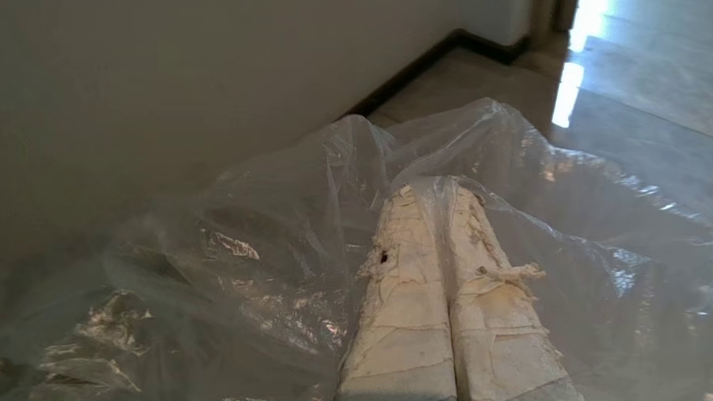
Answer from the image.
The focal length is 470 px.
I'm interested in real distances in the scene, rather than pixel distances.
Q: distance between the spot at (358, 92) and the spot at (647, 100)? 73.7 centimetres.
Depth ordering question: the spot at (40, 68) in front of the spot at (647, 100) relative to the camera? True or false? True.
Can you measure the spot at (697, 142) to the spot at (631, 358)? 60.9 centimetres.
Estimate how far from the lens the spot at (92, 4) is. 67.9 centimetres.
Between the spot at (637, 34) and the spot at (697, 142), which is further from where the shot was taken? The spot at (637, 34).
What's the distance from my viewpoint to the spot at (358, 92)? 119.3 centimetres.
